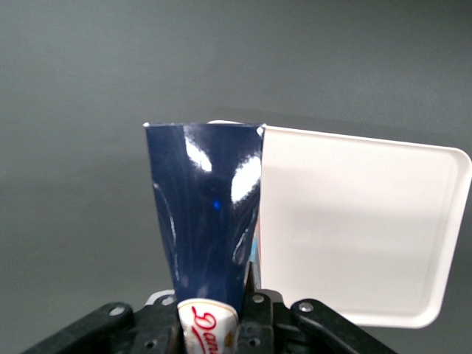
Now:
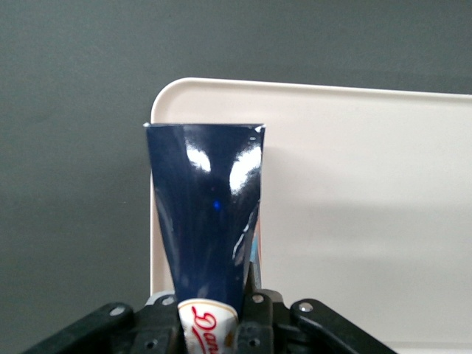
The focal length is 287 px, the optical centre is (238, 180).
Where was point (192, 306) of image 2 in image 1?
moved
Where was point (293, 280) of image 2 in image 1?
[282, 260]
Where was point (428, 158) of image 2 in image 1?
[380, 181]
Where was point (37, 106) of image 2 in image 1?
[117, 132]
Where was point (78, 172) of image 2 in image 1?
[141, 178]
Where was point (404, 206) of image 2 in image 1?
[362, 213]
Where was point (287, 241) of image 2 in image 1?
[281, 233]
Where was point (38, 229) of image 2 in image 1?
[110, 215]
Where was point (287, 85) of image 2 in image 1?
[287, 128]
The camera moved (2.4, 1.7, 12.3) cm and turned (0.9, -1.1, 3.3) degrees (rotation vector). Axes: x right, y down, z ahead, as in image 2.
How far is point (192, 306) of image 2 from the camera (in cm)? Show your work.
In image 1: it moved, so can't triangulate
Depth by eye ≈ 10.9 cm
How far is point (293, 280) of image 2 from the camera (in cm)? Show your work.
In image 1: (282, 260)
Lens distortion: small
With the camera's turn undone = (282, 260) rotated by (-0.9, 1.1, -3.3) degrees = (293, 262)
Shift in y = 262 − 280 = -18 px
Pixels from centre = 262 − 180 = 82 px
Depth = (focal length × move down − pixels from centre × move ahead) ÷ shift = (287 × 1.7 − 82 × 12.3) ÷ (-18) = (487.9 − 1008.6) ÷ (-18) = -520.7 ÷ (-18) = 28.9 cm
